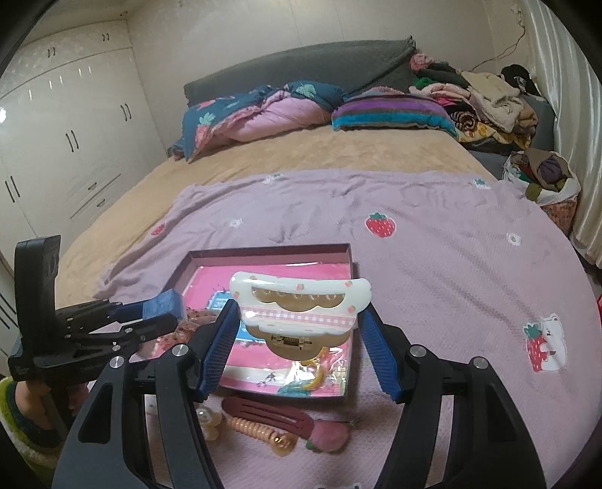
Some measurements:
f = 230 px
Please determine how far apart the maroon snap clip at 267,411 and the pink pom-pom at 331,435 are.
77 mm

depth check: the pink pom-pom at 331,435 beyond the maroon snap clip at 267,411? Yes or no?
no

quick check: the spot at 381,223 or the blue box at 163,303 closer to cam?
the blue box at 163,303

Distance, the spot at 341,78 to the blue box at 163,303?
1967 mm

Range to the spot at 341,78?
1477 mm

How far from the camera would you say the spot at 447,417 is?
153 mm

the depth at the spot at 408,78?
1336 mm

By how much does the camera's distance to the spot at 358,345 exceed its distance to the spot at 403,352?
179 mm

